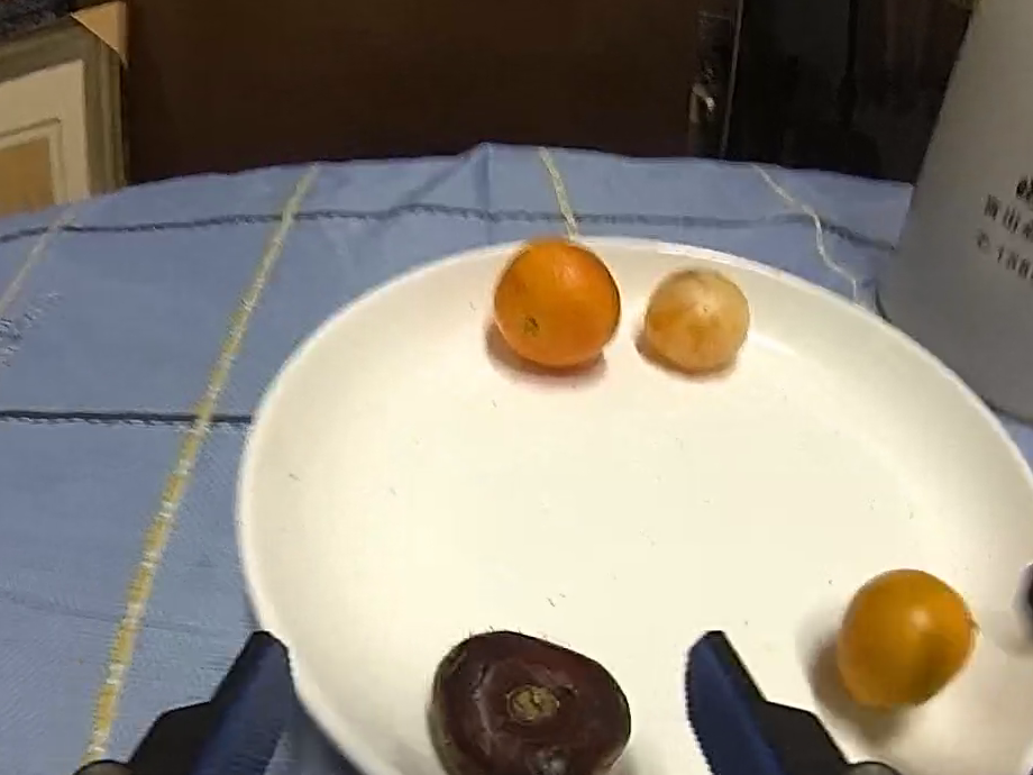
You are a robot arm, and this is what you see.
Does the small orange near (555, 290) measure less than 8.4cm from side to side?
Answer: yep
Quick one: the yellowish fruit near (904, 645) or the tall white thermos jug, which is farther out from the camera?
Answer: tall white thermos jug
